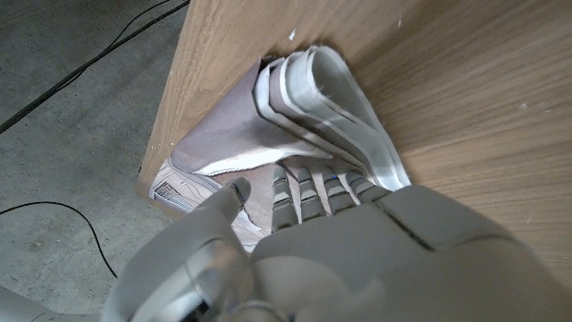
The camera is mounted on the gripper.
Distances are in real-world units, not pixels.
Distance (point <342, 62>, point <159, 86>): 934 mm
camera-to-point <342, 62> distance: 122 mm
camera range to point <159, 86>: 835 mm
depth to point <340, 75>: 121 mm
